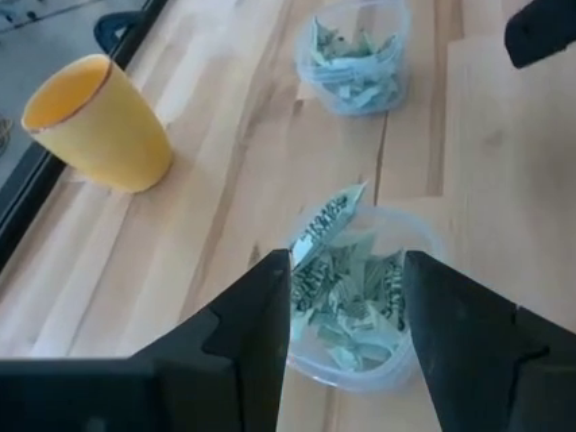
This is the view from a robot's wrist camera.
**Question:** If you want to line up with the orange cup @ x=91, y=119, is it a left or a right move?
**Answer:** left

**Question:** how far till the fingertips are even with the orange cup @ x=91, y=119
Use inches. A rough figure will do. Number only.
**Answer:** 9

